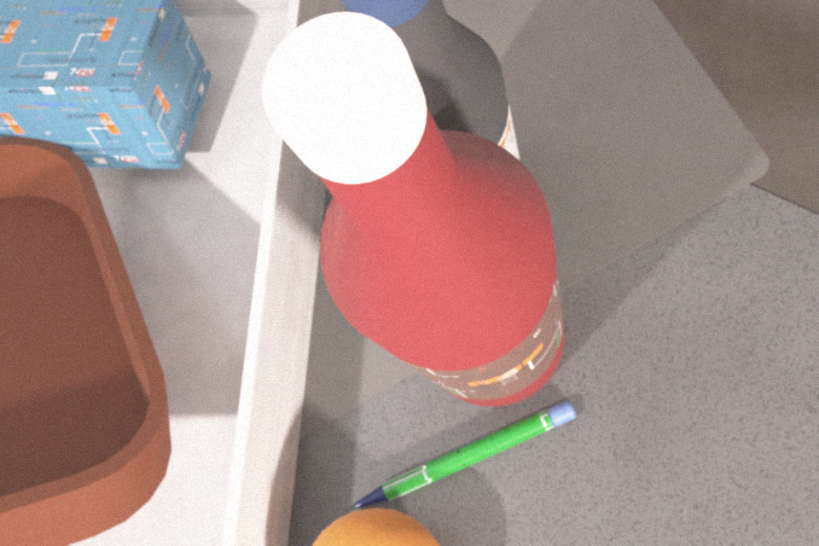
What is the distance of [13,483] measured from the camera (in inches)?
14.80

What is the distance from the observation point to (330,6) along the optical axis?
49.0cm

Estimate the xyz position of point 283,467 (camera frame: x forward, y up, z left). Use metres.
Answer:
(0.440, -0.100, 0.064)

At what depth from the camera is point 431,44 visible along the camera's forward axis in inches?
11.26

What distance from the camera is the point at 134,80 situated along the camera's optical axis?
1.424 feet

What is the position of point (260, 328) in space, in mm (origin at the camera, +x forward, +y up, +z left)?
(403, -26, 70)

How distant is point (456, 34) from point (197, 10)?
276 mm

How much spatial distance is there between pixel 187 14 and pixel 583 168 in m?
0.262

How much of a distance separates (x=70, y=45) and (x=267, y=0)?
4.60 inches

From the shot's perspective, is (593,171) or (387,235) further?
(593,171)

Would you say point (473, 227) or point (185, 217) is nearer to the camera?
point (473, 227)

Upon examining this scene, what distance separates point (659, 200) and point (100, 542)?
0.352 metres

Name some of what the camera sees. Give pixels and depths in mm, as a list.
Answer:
- pen (469,455): 435 mm

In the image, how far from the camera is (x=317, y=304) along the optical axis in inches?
18.82

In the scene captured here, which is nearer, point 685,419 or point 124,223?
point 685,419

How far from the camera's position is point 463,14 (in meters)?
0.502

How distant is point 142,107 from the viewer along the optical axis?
44.4 cm

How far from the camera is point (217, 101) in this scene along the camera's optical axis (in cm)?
51.7
